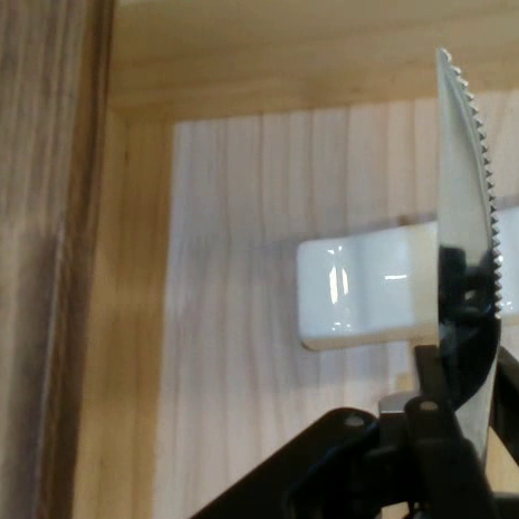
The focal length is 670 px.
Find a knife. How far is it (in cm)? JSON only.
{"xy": [469, 257], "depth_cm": 15.9}
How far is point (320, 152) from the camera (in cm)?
31.6
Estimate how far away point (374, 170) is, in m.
0.309
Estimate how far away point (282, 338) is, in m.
0.298
